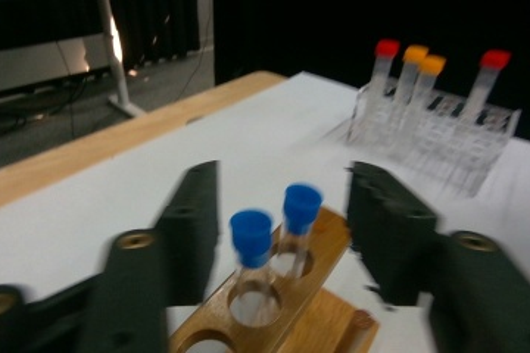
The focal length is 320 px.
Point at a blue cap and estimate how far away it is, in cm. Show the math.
Location: (304, 197)
Edge pixels: (297, 234), (305, 184)
Apparent size = √((305 − 297)² + (234 − 184)²) = 51 px
Actual size ≈ 2.3 cm
Distance from the camera = focal length × actual size / apparent size = 320 × 2.3 / 51 = 14.4 cm
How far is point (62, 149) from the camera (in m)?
0.403
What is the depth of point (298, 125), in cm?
44.7
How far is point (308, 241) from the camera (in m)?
0.154
